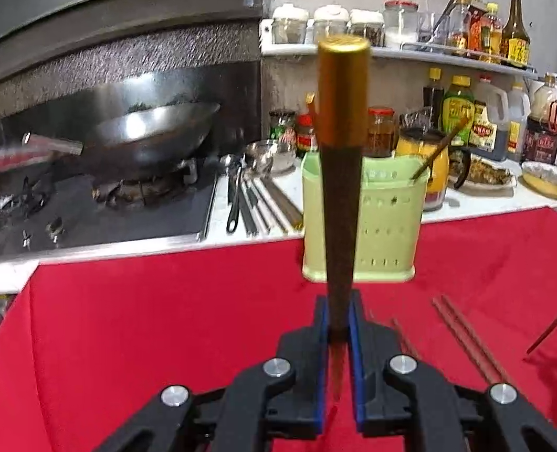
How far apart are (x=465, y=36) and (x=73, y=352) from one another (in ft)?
3.413

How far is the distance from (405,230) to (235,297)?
0.211 metres

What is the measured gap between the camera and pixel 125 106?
2.475 feet

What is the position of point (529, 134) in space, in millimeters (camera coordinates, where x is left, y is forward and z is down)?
(-702, 689, -269)

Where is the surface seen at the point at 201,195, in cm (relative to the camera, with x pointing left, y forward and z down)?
(15.4, 62.7, -6.0)

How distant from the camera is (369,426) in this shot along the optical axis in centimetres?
6.3

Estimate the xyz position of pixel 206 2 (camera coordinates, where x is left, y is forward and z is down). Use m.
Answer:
(0.198, 0.628, -0.528)

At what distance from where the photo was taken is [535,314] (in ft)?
0.930

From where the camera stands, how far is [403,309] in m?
0.331

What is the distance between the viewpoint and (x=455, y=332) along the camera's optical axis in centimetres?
28.6

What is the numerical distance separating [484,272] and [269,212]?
1.182 feet

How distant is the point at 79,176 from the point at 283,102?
626 mm

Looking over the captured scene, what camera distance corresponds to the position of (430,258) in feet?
1.331

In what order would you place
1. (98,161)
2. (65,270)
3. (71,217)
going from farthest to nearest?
(71,217) → (98,161) → (65,270)

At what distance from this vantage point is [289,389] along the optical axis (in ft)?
0.248

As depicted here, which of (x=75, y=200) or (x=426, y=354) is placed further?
(x=75, y=200)

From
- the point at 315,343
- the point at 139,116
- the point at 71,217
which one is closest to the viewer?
the point at 315,343

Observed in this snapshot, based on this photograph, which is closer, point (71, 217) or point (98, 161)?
point (98, 161)

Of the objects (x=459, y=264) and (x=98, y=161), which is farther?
(x=98, y=161)

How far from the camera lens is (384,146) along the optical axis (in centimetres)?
79.6

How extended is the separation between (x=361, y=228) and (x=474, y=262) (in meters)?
0.186

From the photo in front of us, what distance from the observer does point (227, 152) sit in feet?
2.784

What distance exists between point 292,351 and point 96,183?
0.637 meters
